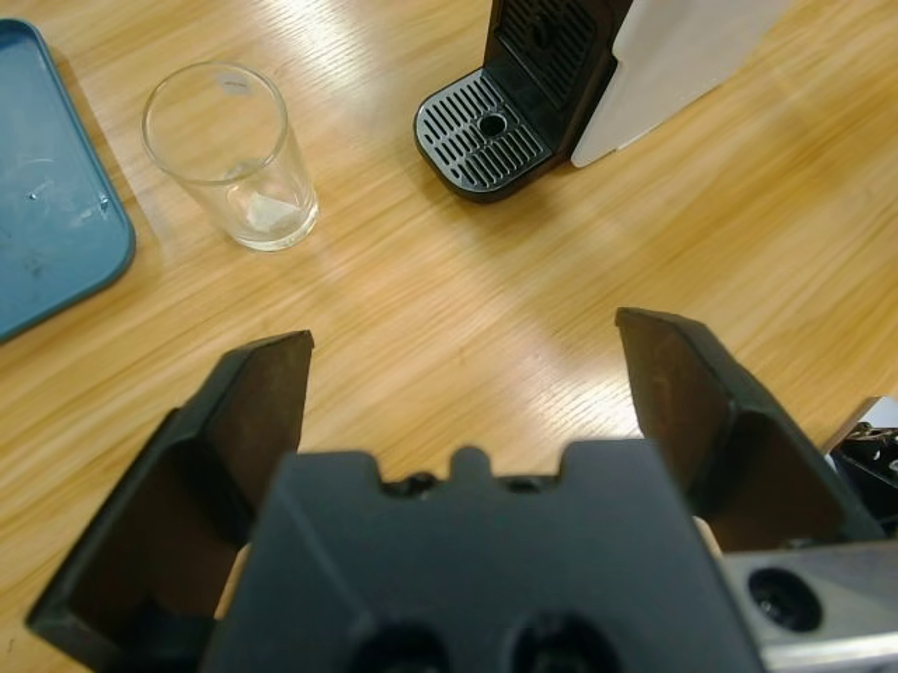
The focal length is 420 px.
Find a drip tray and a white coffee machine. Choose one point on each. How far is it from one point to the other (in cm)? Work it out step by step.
Drip tray: pixel (472, 133), depth ≈ 28.9 cm
White coffee machine: pixel (581, 76), depth ≈ 23.3 cm
Difference in the image plane ≈ 6.0 cm
Depth difference = 28.9 − 23.3 = 5.6 cm
Total distance = √(difference in the image plane² + depth difference²) = √(6.0² + 5.6²) = 8.2 cm
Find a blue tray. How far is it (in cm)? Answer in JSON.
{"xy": [66, 234], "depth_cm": 26.9}
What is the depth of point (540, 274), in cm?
30.3
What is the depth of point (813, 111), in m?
0.36
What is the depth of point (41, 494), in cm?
24.4
